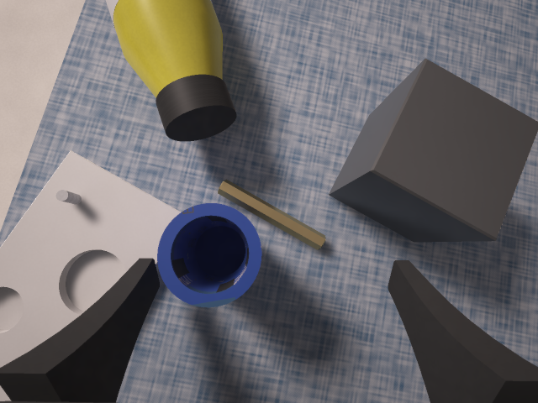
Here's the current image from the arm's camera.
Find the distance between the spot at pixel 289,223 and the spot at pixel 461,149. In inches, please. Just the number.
2.8
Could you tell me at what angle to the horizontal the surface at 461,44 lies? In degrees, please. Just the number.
0
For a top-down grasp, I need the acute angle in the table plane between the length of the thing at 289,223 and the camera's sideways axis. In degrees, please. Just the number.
29
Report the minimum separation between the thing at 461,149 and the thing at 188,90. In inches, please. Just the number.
2.1
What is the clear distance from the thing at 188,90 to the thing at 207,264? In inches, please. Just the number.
1.4
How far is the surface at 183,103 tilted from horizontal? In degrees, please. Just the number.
15
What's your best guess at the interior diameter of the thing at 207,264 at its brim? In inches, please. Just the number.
0.9
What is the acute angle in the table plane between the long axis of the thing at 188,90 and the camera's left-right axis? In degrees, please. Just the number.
70
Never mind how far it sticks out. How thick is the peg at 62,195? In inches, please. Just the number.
0.2
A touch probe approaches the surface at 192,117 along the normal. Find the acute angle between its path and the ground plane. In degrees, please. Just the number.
0
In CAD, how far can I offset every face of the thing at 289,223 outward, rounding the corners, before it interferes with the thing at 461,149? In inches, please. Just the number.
0.7
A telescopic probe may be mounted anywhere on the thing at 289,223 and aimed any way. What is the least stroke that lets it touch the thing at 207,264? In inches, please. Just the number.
0.3
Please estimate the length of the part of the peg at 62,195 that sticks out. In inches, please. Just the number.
0.4
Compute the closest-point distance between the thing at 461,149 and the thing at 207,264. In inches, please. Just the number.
1.7
